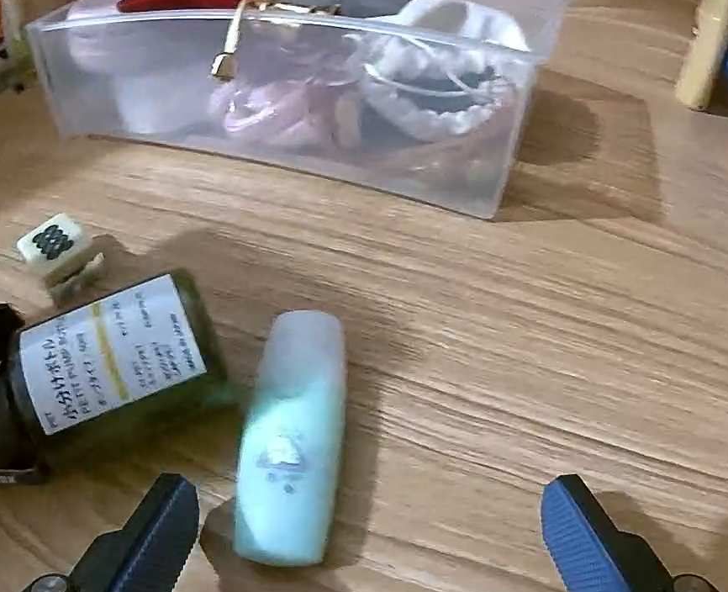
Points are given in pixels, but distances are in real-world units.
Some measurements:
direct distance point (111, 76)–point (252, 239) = 12 cm
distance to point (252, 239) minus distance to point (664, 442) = 6 cm
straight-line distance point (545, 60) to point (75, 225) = 17 cm
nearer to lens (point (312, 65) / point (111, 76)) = point (312, 65)
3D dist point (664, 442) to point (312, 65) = 18 cm
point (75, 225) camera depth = 17 cm
